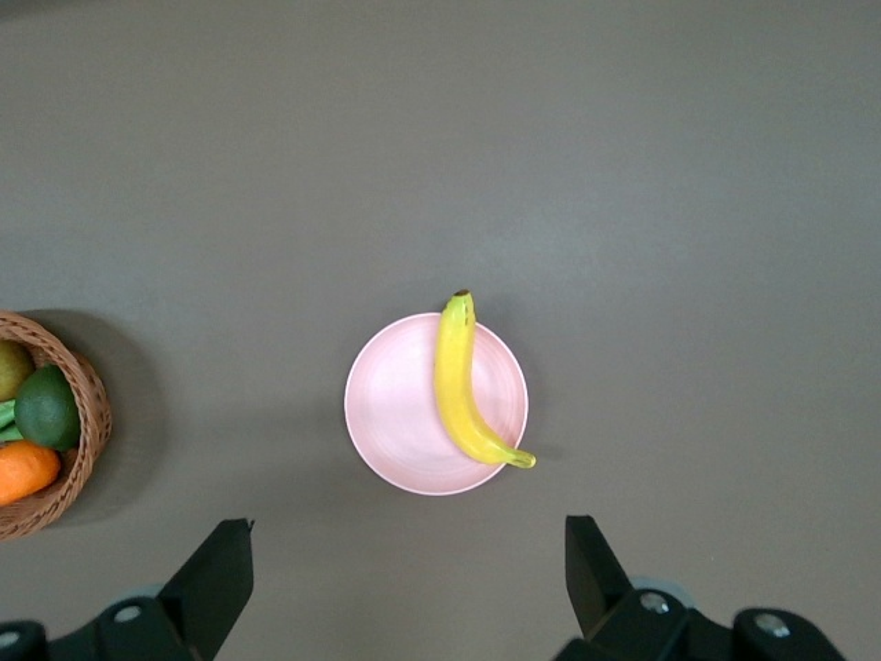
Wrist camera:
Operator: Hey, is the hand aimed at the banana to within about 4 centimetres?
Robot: no
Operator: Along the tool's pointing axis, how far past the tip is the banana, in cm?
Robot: 40.7 centimetres
